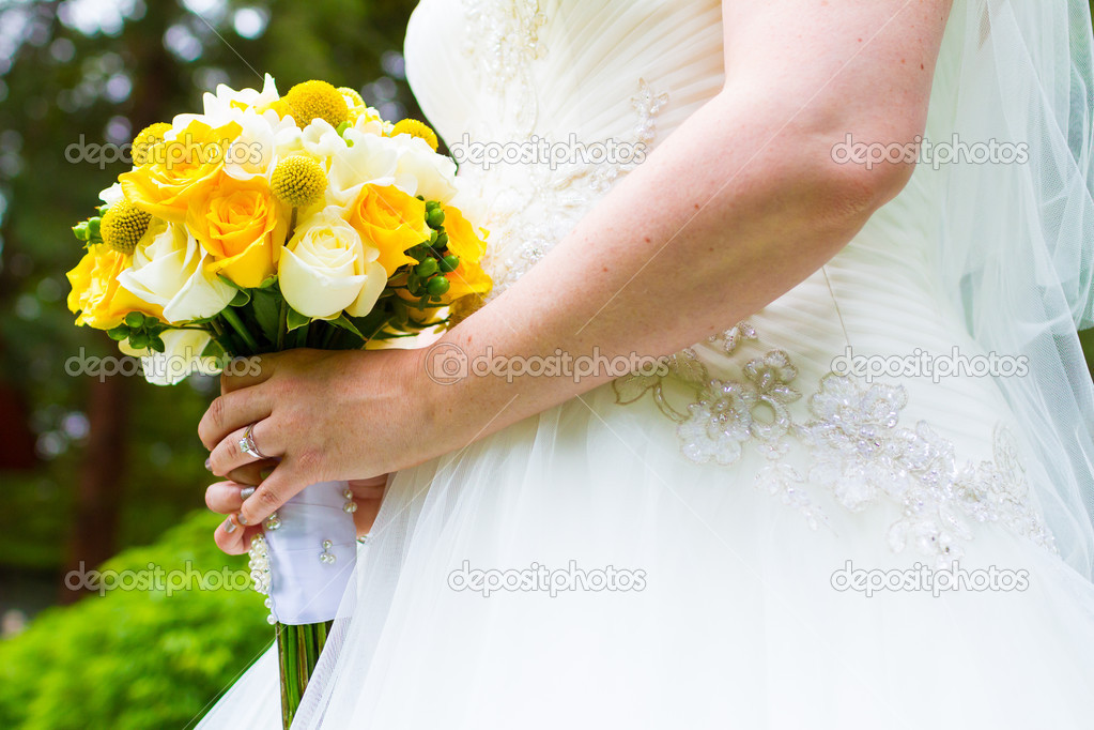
[request] Tell me the distance from the viewpoint to the yellow rose @ (x=179, y=169). (in mm)
[reply] 608 mm.
[request] In this image, is the white rose @ (x=174, y=275) narrower than 20 mm?
[reply] No.
[request] Determine whether the white satin ribbon wrap is narrower than 70 mm.
[reply] Yes.
[request] length the yellow rose @ (x=179, y=169) please
(in mm)
[reply] 70 mm.
